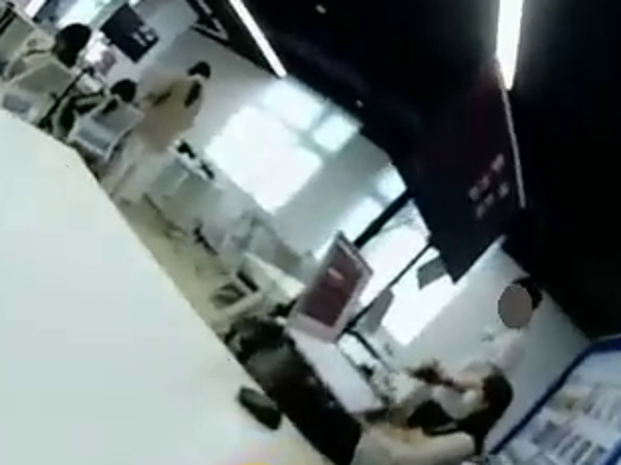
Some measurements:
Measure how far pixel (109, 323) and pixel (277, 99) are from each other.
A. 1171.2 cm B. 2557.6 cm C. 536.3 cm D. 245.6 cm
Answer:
C
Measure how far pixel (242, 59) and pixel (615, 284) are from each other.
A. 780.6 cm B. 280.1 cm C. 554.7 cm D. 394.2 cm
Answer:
C
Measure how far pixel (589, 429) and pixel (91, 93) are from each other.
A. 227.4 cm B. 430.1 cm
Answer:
B
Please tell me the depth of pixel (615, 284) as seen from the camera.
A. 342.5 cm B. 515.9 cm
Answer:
A
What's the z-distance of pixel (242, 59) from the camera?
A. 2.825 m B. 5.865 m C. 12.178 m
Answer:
B
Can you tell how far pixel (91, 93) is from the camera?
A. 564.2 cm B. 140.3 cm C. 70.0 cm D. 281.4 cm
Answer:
D
